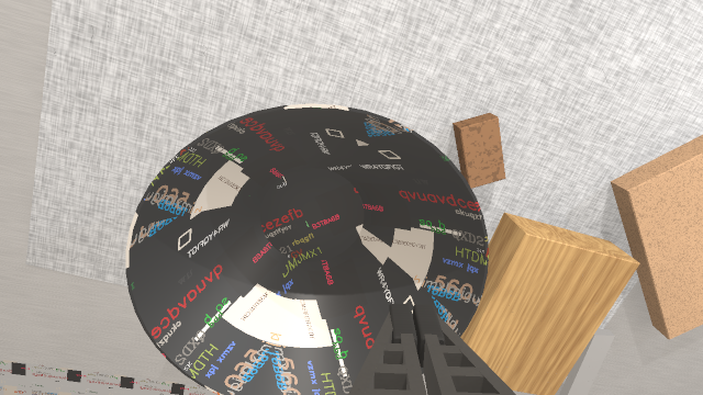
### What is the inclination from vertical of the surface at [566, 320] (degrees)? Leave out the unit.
90

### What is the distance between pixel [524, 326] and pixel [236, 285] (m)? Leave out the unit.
0.243

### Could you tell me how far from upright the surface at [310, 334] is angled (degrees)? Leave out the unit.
36

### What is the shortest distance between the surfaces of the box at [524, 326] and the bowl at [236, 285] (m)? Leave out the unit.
0.069

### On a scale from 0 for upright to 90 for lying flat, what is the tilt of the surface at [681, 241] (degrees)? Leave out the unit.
90

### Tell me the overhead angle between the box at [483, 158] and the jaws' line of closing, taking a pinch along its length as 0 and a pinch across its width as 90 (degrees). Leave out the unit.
74

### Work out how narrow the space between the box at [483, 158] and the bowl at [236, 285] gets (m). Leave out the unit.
0.056

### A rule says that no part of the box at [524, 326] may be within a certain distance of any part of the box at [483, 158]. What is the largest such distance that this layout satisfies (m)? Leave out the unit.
0.039

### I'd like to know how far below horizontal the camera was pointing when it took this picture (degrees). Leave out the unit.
66

